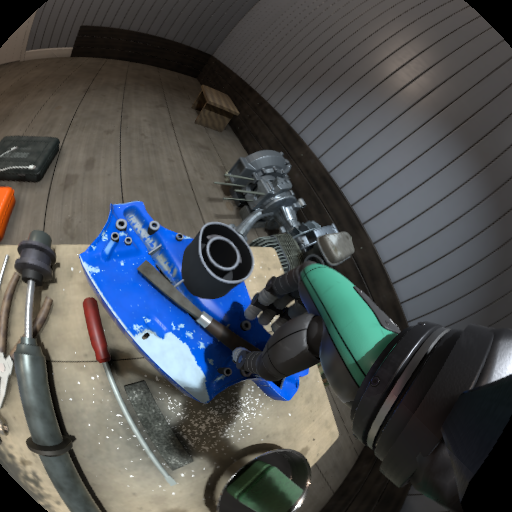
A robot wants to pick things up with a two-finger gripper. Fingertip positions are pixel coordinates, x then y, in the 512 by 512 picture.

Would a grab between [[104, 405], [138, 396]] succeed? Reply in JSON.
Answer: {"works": false, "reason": "blocked"}

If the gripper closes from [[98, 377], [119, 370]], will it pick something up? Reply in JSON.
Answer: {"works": true}

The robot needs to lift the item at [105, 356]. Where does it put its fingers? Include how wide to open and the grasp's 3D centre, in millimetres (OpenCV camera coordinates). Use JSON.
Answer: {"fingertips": [[101, 382], [120, 375]], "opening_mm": 23, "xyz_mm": [-147, 125, 136]}

